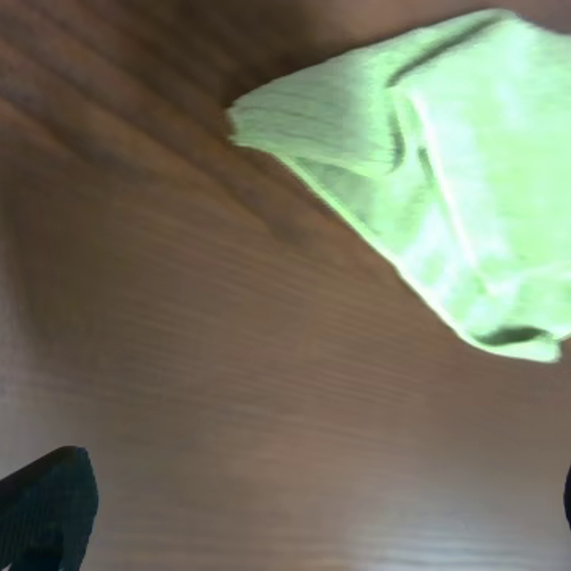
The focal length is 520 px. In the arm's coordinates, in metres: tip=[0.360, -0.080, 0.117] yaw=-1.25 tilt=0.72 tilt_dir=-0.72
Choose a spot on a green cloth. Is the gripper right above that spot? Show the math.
Green cloth: at (429, 129)
Where the gripper would land: (113, 340)
Error right in the picture ≈ 0.142 m
Error up in the picture ≈ 0.092 m
Picture right, in the arm's axes = (cos(yaw), sin(yaw)) = (cos(-1.25), sin(-1.25)) = (0.315, -0.949)
Picture up, in the arm's axes = (-sin(yaw), cos(yaw)) = (0.949, 0.315)
Move = error right × picture right + error up × picture up = 0.142 × (0.315, -0.949) + 0.092 × (0.949, 0.315) = (0.132, -0.106) m
New position = tip + move = (0.360, -0.080) + (0.132, -0.106) = (0.492, -0.186) m
Length of the move = √(0.132² + (-0.106)²) = 0.169 m
Lined up (within 0.02 m)? 0.169 ≥ 0.02, so no
